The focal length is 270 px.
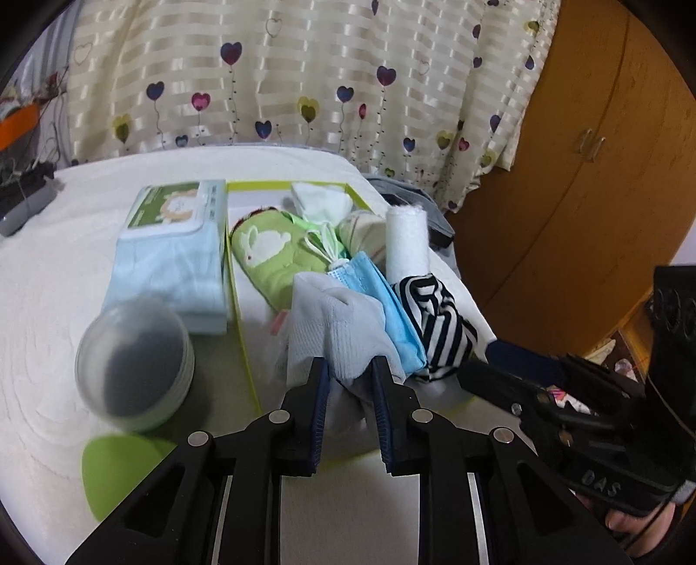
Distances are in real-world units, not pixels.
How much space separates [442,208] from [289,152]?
71.1cm

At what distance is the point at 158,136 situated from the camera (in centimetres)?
42.3

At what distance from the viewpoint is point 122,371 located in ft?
0.30

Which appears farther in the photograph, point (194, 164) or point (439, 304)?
point (194, 164)

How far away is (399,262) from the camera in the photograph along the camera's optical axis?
180 mm

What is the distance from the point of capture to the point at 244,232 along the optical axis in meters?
0.21

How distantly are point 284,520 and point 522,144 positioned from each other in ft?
3.51

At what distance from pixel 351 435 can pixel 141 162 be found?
501 mm

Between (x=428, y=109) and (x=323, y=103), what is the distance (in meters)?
0.34

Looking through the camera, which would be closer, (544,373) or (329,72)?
(544,373)

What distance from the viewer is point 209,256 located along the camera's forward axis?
0.494ft

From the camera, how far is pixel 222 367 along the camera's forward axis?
0.525ft

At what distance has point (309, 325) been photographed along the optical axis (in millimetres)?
123

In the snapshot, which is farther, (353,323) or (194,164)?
(194,164)

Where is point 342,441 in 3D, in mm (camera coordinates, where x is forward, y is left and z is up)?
(149, 3, -90)

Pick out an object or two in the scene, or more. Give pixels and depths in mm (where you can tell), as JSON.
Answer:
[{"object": "white rolled towel", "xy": [407, 244], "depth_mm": 180}, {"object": "grey sock", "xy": [335, 322], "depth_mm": 119}, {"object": "round lidded jar", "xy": [135, 361], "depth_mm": 98}, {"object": "green rabbit-print pouch", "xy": [272, 250], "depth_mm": 196}, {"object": "blue face mask", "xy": [383, 296]}, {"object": "green tray", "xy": [244, 330]}]

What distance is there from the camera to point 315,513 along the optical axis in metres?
0.12

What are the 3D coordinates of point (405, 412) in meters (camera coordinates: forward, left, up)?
(0.082, -0.019, -0.039)
